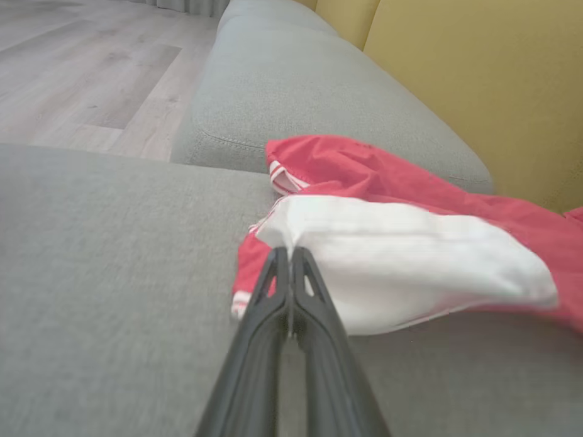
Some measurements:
is the wooden floor @ [43, 66] further away than 54 cm from cam
Yes.
Calculate the distance from the yellow back cushion @ [514, 84] to the wooden floor @ [43, 66]. Reply in plain English.
The Euclidean distance from the yellow back cushion @ [514, 84] to the wooden floor @ [43, 66] measures 172.5 cm.
Along the viewing direction, how far away is the spot at [115, 75]? Reply in plain English.
The z-distance from the camera to the spot at [115, 75] is 139.2 cm.
Taking the spot at [177, 414] as the reference, how far behind it is the spot at [110, 243] in depth? Reply in plain English.
The depth gap between the spot at [177, 414] and the farther spot at [110, 243] is 6.8 cm.
